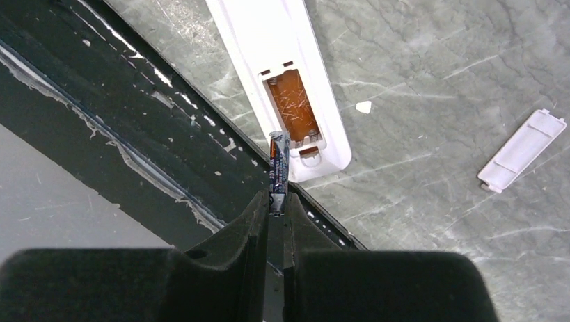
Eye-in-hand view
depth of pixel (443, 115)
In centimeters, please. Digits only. 19.2
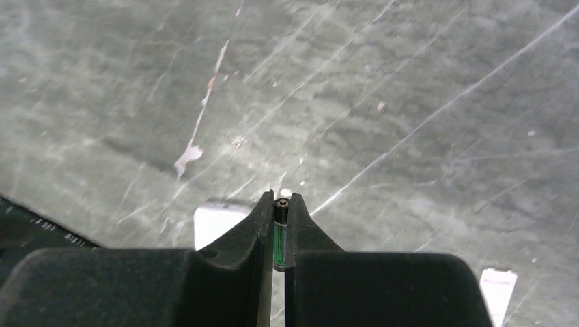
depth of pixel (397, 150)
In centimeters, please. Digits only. 20.9
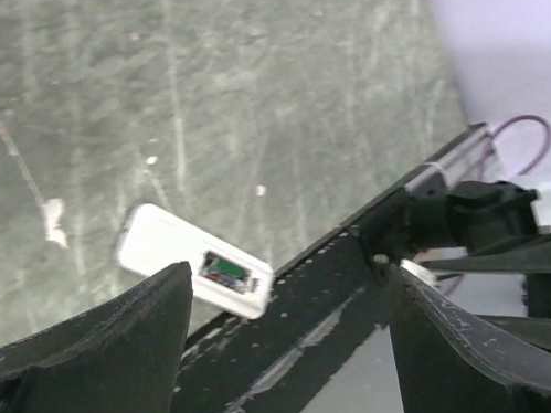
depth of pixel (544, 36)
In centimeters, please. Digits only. 64.7
